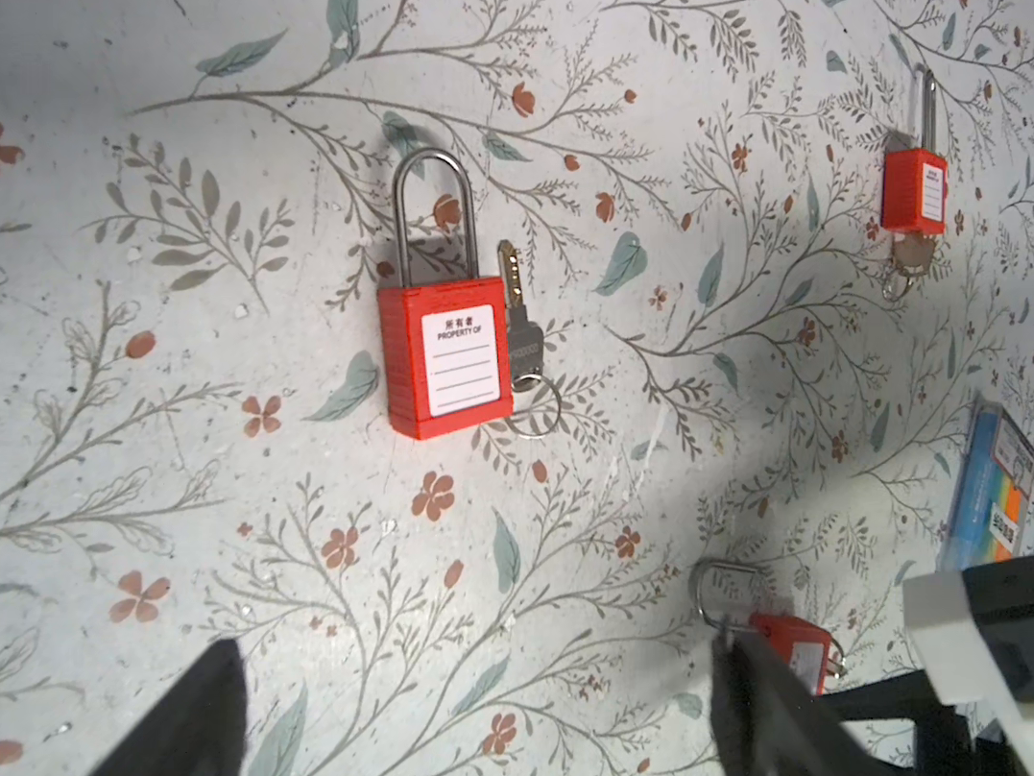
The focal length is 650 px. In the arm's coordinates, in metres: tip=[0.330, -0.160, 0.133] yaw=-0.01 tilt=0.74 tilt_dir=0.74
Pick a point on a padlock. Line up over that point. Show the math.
Padlock: at (439, 324)
Where the gripper would land: (252, 490)
Error right in the picture ≈ 0.053 m
Error up in the picture ≈ 0.046 m
Picture right, in the arm's axes = (cos(yaw), sin(yaw)) = (cos(-0.01), sin(-0.01)) = (1.000, -0.010)
Picture up, in the arm's axes = (-sin(yaw), cos(yaw)) = (0.010, 1.000)
Move = error right × picture right + error up × picture up = 0.053 × (1.000, -0.010) + 0.046 × (0.010, 1.000) = (0.053, 0.045) m
New position = tip + move = (0.330, -0.160) + (0.053, 0.045) = (0.383, -0.115) m
Length of the move = √(0.053² + 0.045²) = 0.070 m
Lined up already (within 0.02 m)? 0.070 ≥ 0.02, so no
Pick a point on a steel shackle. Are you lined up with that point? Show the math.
Steel shackle: at (426, 152)
Where the gripper would land: (252, 490)
Error right in the picture ≈ 0.051 m
Error up in the picture ≈ 0.098 m
Picture right, in the arm's axes = (cos(yaw), sin(yaw)) = (cos(-0.01), sin(-0.01)) = (1.000, -0.010)
Picture up, in the arm's axes = (-sin(yaw), cos(yaw)) = (0.010, 1.000)
Move = error right × picture right + error up × picture up = 0.051 × (1.000, -0.010) + 0.098 × (0.010, 1.000) = (0.052, 0.097) m
New position = tip + move = (0.330, -0.160) + (0.052, 0.097) = (0.382, -0.063) m
Length of the move = √(0.052² + 0.097²) = 0.110 m
Lined up (within 0.02 m)? 0.110 ≥ 0.02, so no
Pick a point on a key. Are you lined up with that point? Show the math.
Key: at (535, 336)
Where the gripper would land: (252, 490)
Error right in the picture ≈ 0.106 m
Error up in the picture ≈ 0.041 m
Picture right, in the arm's axes = (cos(yaw), sin(yaw)) = (cos(-0.01), sin(-0.01)) = (1.000, -0.010)
Picture up, in the arm's axes = (-sin(yaw), cos(yaw)) = (0.010, 1.000)
Move = error right × picture right + error up × picture up = 0.106 × (1.000, -0.010) + 0.041 × (0.010, 1.000) = (0.106, 0.040) m
New position = tip + move = (0.330, -0.160) + (0.106, 0.040) = (0.436, -0.120) m
Length of the move = √(0.106² + 0.040²) = 0.113 m
Lined up (within 0.02 m)? 0.113 ≥ 0.02, so no
